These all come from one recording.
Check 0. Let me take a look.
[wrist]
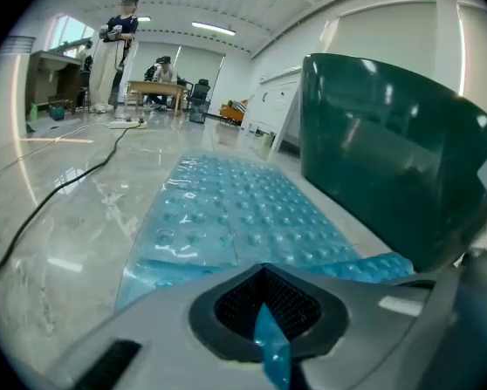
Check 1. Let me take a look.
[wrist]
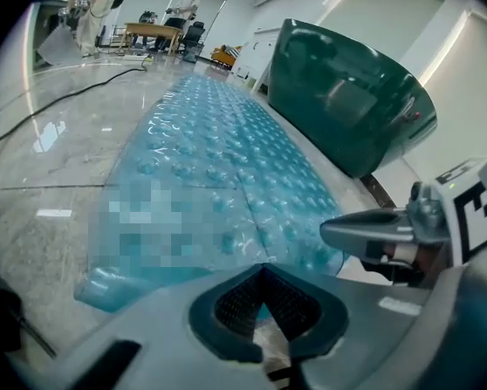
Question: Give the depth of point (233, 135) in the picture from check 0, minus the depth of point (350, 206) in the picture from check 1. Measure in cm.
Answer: 88.6 cm

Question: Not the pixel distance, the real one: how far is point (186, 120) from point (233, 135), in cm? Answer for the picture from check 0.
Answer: about 75.9 cm

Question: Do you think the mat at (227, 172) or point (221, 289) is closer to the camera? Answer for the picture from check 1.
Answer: point (221, 289)

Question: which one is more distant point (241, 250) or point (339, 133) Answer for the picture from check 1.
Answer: point (339, 133)

